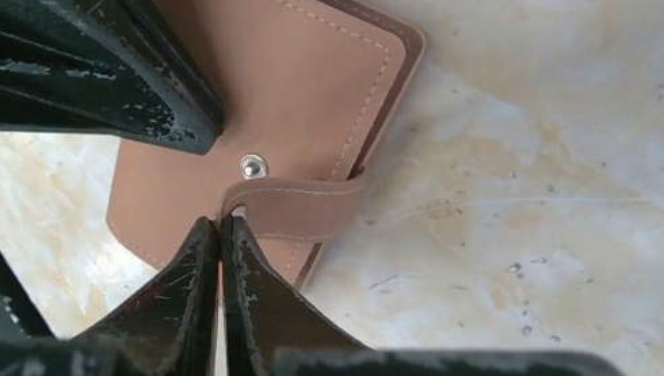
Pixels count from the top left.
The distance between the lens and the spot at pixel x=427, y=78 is 0.161 meters.
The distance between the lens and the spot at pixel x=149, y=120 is 0.148 meters.
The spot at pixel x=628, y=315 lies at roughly 0.173 meters from the camera.
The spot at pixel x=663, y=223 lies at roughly 0.159 meters from the camera.
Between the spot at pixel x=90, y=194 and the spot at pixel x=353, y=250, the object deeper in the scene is the spot at pixel x=90, y=194.
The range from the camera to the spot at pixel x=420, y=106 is 0.165 meters.
